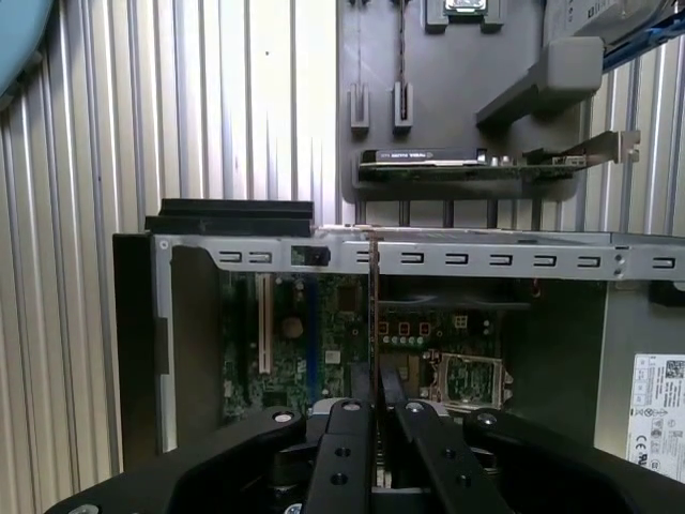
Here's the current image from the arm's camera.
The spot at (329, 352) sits 14.9 inches from the camera.
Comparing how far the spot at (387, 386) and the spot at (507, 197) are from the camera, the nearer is the spot at (387, 386).
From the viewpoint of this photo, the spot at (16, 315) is 15.5 inches away.
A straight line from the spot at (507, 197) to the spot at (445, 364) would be 6.2 inches long.
